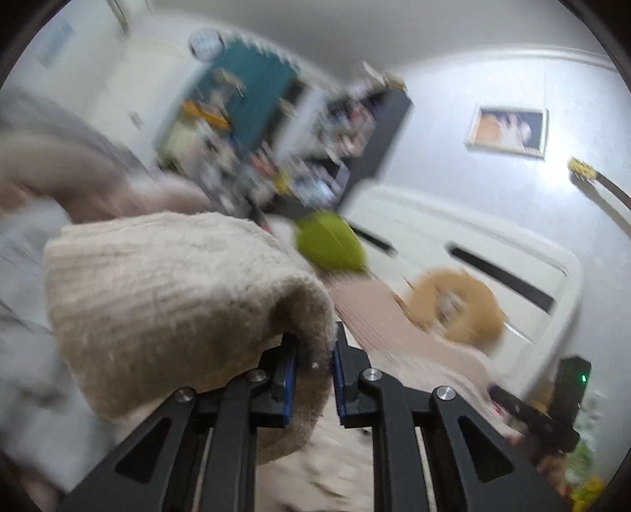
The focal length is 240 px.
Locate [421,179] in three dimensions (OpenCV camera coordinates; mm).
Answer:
(702, -568, 1410)

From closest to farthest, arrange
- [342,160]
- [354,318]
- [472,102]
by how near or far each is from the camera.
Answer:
1. [354,318]
2. [472,102]
3. [342,160]

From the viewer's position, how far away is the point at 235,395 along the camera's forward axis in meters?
0.063

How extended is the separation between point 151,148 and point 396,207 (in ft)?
9.612

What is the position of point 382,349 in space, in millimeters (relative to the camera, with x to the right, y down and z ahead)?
(186, 230, 619)

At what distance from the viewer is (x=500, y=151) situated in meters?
0.927

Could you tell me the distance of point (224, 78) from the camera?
6.918 feet

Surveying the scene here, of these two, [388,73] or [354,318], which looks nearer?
[354,318]

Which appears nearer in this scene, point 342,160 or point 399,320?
point 399,320

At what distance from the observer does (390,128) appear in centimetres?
166.6

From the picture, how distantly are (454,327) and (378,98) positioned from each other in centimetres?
202.0

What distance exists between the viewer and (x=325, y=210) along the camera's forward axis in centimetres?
178.6

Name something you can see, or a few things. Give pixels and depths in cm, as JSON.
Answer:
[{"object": "white headboard", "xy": [492, 253], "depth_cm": 79.9}]

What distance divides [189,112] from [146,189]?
230.0 centimetres

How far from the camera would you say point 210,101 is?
87.28 inches

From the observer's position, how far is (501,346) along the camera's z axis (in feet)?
2.095

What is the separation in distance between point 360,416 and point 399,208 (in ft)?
4.628

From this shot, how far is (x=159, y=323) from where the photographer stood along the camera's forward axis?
0.071 metres
